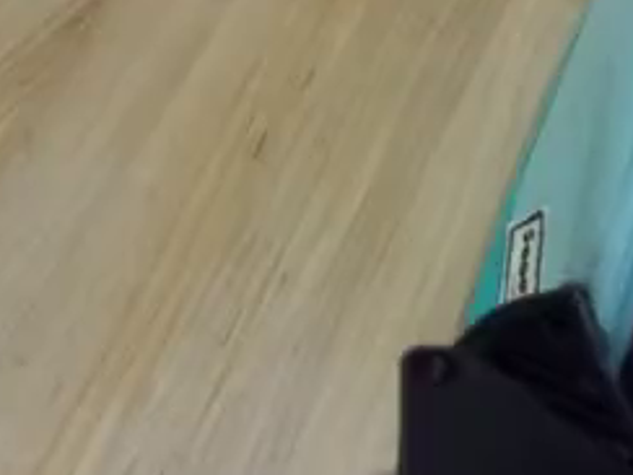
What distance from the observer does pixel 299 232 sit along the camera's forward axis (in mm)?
302

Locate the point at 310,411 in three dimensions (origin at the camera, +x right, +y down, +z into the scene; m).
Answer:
(-0.002, 0.051, 0.277)

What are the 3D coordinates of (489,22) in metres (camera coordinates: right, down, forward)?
(0.061, -0.076, 0.331)

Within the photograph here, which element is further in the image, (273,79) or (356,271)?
(273,79)

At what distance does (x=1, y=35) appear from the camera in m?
0.349

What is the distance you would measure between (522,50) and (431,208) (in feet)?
0.227

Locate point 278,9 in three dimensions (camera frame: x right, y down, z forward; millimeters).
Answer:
(-13, -82, 342)

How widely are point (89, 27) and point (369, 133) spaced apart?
0.366 feet

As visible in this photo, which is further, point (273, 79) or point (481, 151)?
point (273, 79)

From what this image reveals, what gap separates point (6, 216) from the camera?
1.036 ft

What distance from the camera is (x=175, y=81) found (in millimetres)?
333

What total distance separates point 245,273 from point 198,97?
0.070m

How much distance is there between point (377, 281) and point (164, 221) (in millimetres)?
72

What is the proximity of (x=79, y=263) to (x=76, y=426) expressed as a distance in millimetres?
53

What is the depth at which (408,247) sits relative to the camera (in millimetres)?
296

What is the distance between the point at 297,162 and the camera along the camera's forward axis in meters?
0.313

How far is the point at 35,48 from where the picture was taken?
34.5cm

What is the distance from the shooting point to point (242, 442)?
0.275 metres

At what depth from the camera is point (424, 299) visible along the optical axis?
287 mm

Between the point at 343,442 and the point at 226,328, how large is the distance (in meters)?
0.051
